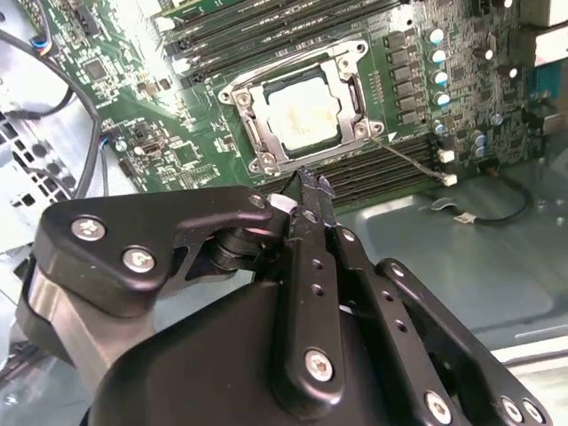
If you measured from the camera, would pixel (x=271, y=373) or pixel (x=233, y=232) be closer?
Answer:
pixel (x=271, y=373)
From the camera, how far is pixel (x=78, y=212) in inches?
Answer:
2.8 in
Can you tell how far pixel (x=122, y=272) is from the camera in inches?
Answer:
2.6 in
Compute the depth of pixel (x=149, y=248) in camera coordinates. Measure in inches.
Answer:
2.9 in
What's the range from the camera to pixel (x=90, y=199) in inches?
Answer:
3.0 in
